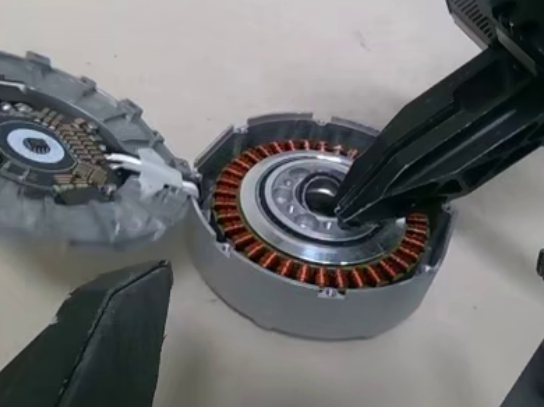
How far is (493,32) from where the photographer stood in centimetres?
15.4

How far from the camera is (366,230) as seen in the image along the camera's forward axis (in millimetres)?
177

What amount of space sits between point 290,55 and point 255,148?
0.389 feet

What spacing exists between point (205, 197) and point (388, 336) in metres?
0.077

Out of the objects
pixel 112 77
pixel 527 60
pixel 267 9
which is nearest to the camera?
pixel 527 60

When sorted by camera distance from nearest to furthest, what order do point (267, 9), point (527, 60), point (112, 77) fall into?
point (527, 60) < point (112, 77) < point (267, 9)

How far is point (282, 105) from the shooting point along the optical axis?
26.7cm

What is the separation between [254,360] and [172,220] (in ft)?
0.165

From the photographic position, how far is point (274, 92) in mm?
273

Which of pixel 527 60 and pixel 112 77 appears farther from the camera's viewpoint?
pixel 112 77

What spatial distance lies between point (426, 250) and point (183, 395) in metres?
0.087

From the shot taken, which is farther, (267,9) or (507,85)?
(267,9)

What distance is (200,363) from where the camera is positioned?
164 millimetres

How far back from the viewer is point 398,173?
0.164 m

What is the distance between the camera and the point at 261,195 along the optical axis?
7.12 inches

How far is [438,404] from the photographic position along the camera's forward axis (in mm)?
168

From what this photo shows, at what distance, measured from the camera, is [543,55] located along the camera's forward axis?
0.138 metres

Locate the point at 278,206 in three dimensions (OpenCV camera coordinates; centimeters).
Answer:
(0.2, 0.1, 17.8)

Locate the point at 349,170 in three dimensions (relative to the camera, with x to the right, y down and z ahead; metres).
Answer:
(0.026, -0.011, 0.182)

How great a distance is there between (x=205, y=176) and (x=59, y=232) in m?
0.070

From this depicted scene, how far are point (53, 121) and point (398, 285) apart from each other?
111mm

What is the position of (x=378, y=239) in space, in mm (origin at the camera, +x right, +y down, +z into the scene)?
(34, 12, 176)

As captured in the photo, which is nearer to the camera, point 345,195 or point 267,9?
point 345,195
